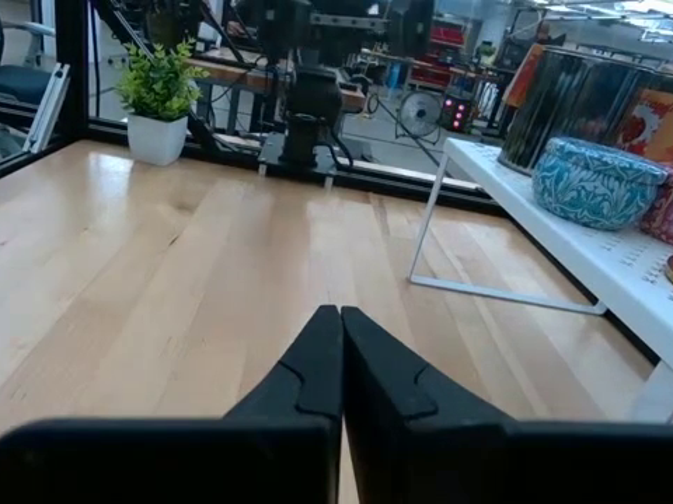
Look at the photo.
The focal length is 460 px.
Question: How far away from the viewer does the spot at (635, 86) sit? (Unit: m)
Answer: 0.320

Question: please estimate depth for the spot at (424, 319)
(Unit: m)
Answer: 0.431

Question: I need to know if the spot at (351, 268) is closer than 0.2 m to the camera.
Answer: No

Question: What distance is the wide black crossbar at pixel (133, 455) from the camera at? (Unit: m)
Answer: 0.032

Question: Answer this for the image: the spot at (467, 282) closer to the camera than the spot at (389, 458)?
Answer: No

Question: Determine the distance from the wide black crossbar at pixel (133, 455) to the spot at (652, 272). (Unit: m)
Answer: 0.243

